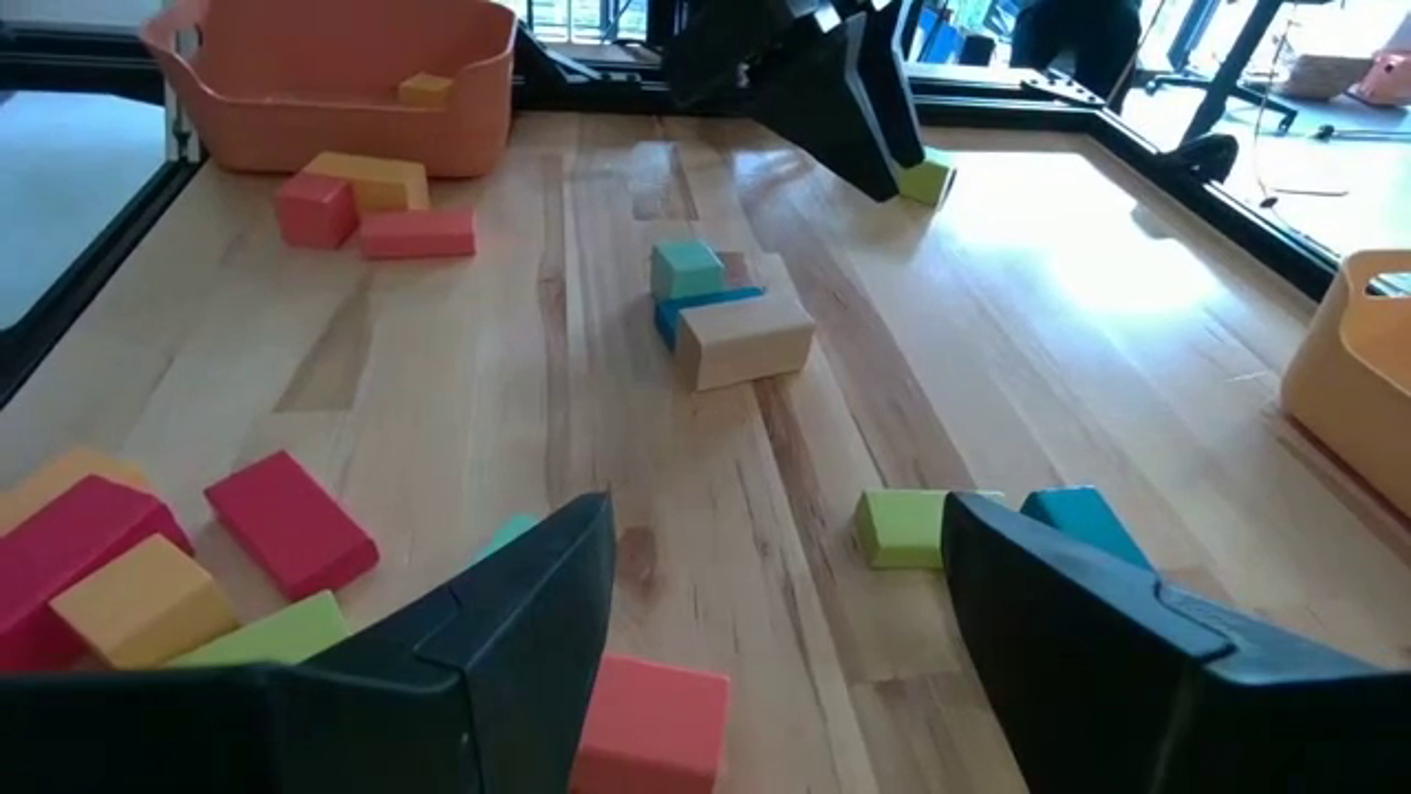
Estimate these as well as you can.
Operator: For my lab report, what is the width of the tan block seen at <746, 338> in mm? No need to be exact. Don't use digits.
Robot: Thirty-six millimetres.
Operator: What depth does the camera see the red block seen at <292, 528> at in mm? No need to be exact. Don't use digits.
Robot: Two hundred forty-six millimetres.
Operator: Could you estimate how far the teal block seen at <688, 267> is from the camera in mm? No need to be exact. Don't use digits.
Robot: Three hundred sixty-nine millimetres.
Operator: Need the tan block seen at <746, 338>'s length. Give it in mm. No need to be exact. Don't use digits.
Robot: Sixty-six millimetres.
